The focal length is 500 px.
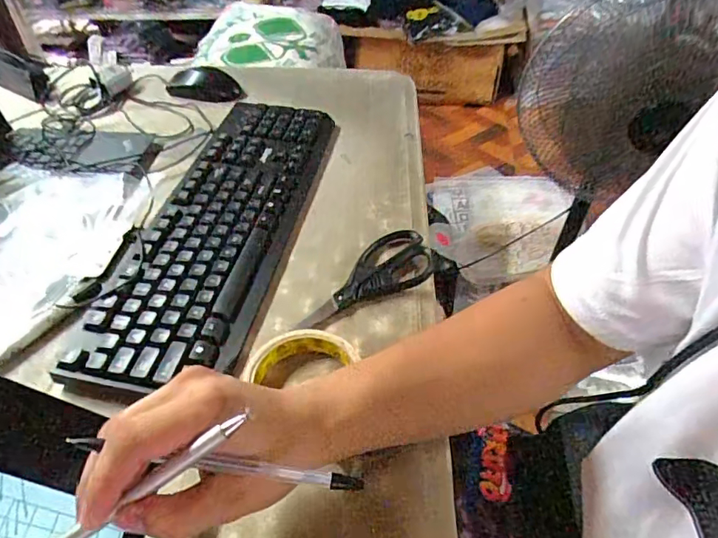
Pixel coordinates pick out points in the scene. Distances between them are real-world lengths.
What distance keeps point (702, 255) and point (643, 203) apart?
0.043 meters

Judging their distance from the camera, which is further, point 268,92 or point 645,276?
point 268,92

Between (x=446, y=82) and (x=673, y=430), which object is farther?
(x=446, y=82)

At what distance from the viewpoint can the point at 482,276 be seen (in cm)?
143.7

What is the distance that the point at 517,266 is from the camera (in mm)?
1534

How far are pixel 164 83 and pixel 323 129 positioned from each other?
30.0 cm

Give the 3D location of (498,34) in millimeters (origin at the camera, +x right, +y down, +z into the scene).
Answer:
(641, -1094, 2399)

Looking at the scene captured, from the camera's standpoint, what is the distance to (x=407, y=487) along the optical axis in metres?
0.329

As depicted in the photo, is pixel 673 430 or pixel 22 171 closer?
pixel 673 430

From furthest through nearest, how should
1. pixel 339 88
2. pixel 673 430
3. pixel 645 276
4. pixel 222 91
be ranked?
pixel 339 88 > pixel 222 91 > pixel 645 276 > pixel 673 430

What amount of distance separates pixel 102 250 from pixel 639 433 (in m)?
0.474

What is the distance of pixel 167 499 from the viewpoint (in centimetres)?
22.5

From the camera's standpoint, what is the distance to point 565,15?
2.211 meters

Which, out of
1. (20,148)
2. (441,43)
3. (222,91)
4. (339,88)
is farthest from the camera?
(441,43)

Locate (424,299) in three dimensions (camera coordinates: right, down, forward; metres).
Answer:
(0.058, 0.027, 0.454)

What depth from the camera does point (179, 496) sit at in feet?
0.749

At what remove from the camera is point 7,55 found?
0.769 m

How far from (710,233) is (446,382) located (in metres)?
0.161

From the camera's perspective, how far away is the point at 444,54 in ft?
7.609

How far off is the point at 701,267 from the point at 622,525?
0.171 m

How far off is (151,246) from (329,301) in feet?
0.599

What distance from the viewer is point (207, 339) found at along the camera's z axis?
1.293 ft

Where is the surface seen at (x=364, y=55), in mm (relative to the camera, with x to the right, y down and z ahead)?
(22, -948, 2227)
